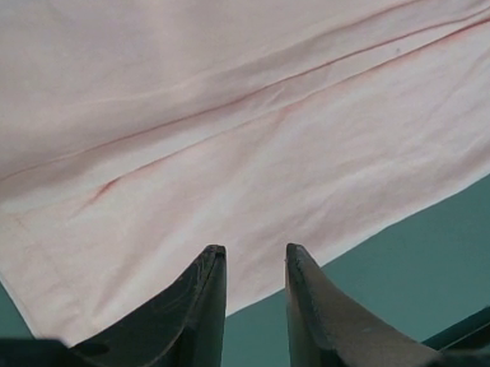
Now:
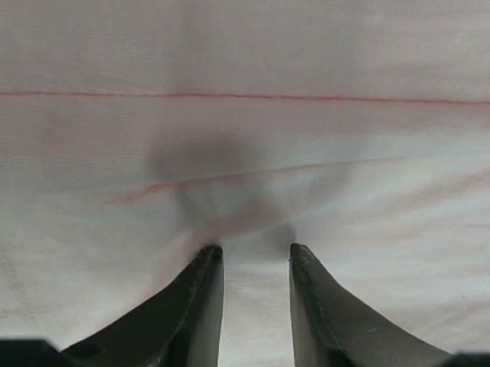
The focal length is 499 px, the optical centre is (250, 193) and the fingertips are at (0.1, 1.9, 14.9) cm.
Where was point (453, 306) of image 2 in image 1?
[297, 215]
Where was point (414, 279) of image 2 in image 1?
[262, 205]
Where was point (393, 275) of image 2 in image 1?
[249, 206]
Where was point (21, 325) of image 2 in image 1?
[64, 292]
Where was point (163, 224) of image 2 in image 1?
[115, 213]
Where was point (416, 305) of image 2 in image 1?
[274, 221]
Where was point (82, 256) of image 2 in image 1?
[82, 243]
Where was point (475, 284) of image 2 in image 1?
[302, 198]
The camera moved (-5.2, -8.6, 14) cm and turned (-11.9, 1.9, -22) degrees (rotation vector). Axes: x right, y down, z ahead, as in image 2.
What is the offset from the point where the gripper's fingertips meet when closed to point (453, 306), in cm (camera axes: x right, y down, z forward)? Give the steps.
Same point in image 1: (297, 215)
Lens distortion: small
Corrected for the turn = (297, 215) rotated by (11.9, -1.9, 22) degrees = (289, 126)
Disparity in y = 126 - 306 = -180 px
Pixels from centre = 126 - 193 = -67 px
Depth = (focal length * move down - pixels from centre * move ahead) / disparity = (499 * (-8.6) - (-67) * 14) / (-180) = (-4291.4 - (-938)) / (-180) = -3353.4 / (-180) = 18.6 cm
Right of the camera = (x - centre x) * depth / focal length = (453 - 250) * 18.6 / 499 = 7.6 cm
Down from the camera = (y - centre y) * depth / focal length = (306 - 193) * 18.6 / 499 = 4.2 cm
Offset = (right, down, depth) - fingertips = (7.6, 4.2, 18.6) - (0.1, 1.9, 14.9) = (7.5, 2.3, 3.7) cm
If I closed now, would that point be between the fingertips? no
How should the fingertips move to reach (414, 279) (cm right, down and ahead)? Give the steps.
Same point in image 1: (262, 205)
Lens distortion: small
Corrected for the turn = (262, 205) rotated by (11.9, -1.9, 22) degrees = (260, 103)
Disparity in y = 103 - 279 = -176 px
Pixels from centre = 103 - 193 = -90 px
Depth = (focal length * move down - pixels from centre * move ahead) / disparity = (499 * (-8.6) - (-90) * 14) / (-176) = (-4291.4 - (-1260)) / (-176) = -3031.4 / (-176) = 17.2 cm
Right of the camera = (x - centre x) * depth / focal length = (414 - 250) * 17.2 / 499 = 5.7 cm
Down from the camera = (y - centre y) * depth / focal length = (279 - 193) * 17.2 / 499 = 3.0 cm
Offset = (right, down, depth) - fingertips = (5.7, 3.0, 17.2) - (0.1, 1.9, 14.9) = (5.6, 1.1, 2.3) cm
If I closed now, would that point be between the fingertips? no
